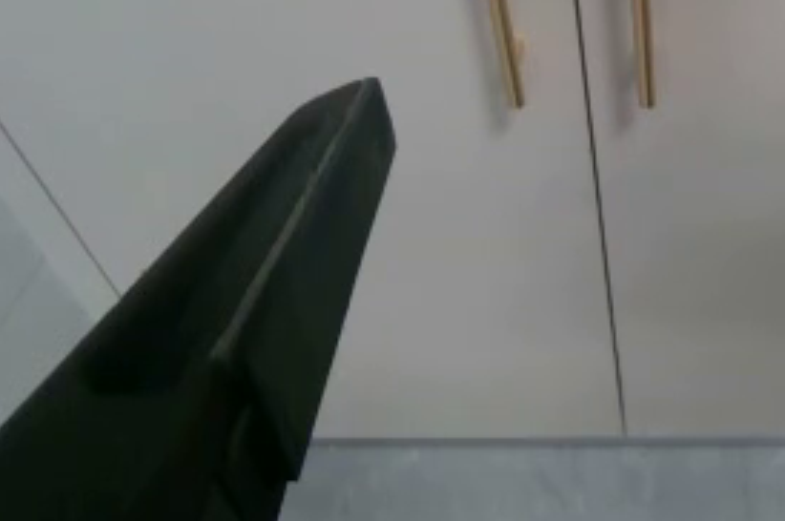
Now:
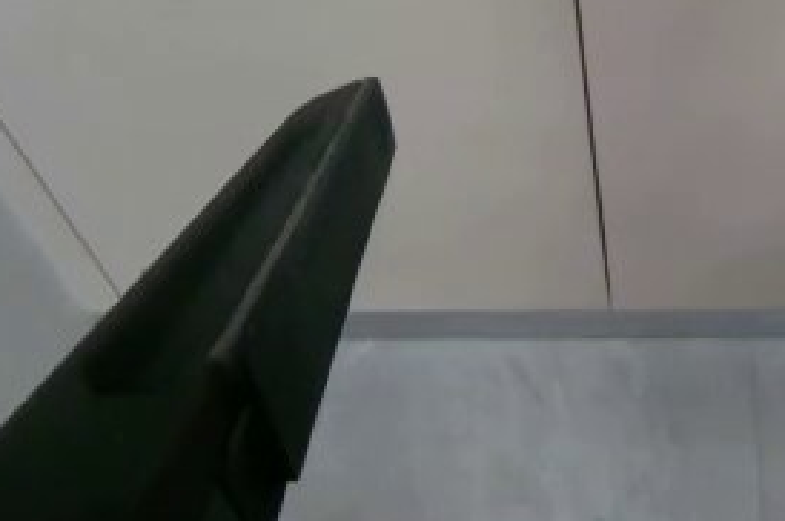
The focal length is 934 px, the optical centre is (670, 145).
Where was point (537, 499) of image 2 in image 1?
out of view
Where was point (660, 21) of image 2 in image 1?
[668, 241]
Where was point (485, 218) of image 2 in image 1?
[521, 373]
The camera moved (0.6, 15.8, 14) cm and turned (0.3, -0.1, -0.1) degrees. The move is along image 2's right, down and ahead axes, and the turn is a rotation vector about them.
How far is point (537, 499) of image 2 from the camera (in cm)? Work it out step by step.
Match in image 1: out of view, so can't triangulate
Depth ≈ 80.3 cm
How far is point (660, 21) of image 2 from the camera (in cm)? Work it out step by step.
Match in image 1: (668, 241)
Lens distortion: small
With the camera's turn undone = (668, 241) rotated by (-0.3, 0.1, 0.1) degrees = (669, 246)
Shift in y = 246 - 21 = 225 px
Pixels from centre = 246 - 145 = 101 px
Depth = (focal length · move down - pixels from centre · move ahead) / shift = (934 · 15.8 - 101 · 14) / 225 = (14757.2 - 1414) / 225 = 13343.2 / 225 = 59.3 cm
